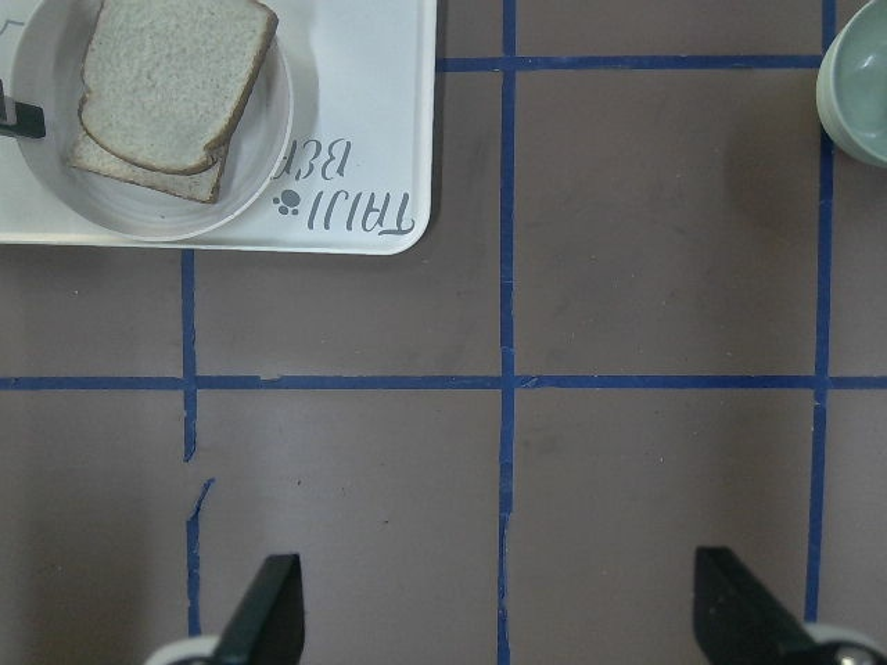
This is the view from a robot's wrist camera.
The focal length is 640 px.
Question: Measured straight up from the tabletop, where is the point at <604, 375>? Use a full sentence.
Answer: Measured up from the tabletop, the point at <604, 375> is at 0.0in.

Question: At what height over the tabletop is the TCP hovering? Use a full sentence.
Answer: The tool tip's height over the tabletop is 13.2in.

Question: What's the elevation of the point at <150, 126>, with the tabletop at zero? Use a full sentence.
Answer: Measured up from the tabletop, the point at <150, 126> is at 1.6in.

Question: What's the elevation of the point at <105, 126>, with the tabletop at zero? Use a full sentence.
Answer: The point at <105, 126> is 1.7in above the tabletop.

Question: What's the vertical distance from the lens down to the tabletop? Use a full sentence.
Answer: The lens's height over the tabletop is 19.3in.

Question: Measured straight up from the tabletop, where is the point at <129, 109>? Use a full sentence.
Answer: Relative to the tabletop, the height of the point at <129, 109> is 1.7in.

